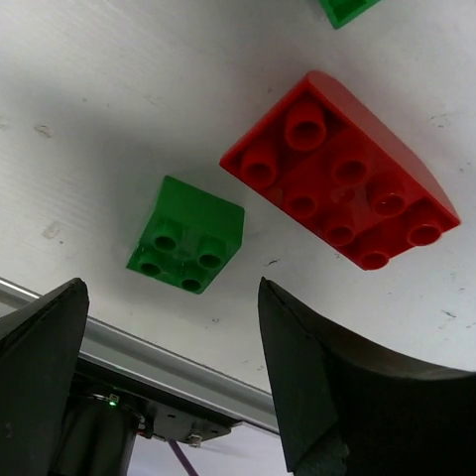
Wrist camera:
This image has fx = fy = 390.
- How far does the camera sit from the dark green lego seen at (x=193, y=232)?
- 129 millimeters
- How big is the sideways gap from the hand to the dark green lego seen at (x=193, y=232), and which way?
- Right by 8 millimeters
